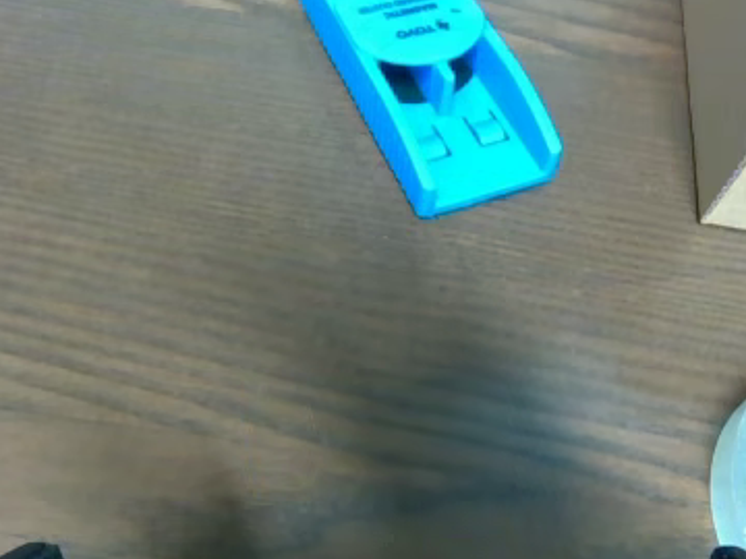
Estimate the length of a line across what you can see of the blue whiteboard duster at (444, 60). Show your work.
True span: about 5.4 cm
Edges: (358, 108), (496, 33)
Span in pixels = sqrt((496 - 358)^2 + (108 - 33)^2) = 157 px
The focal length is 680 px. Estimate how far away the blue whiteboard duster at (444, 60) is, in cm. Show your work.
Distance from the camera = focal length * true span / span in pixels = 680 * 5.4 / 157 = 23.4 cm
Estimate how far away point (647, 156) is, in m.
0.24
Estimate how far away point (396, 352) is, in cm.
20.1
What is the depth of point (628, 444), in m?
0.19
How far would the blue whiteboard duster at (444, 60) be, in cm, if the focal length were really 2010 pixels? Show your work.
Distance from the camera = focal length * true span / span in pixels = 2010 * 5.4 / 157 = 69.1 cm
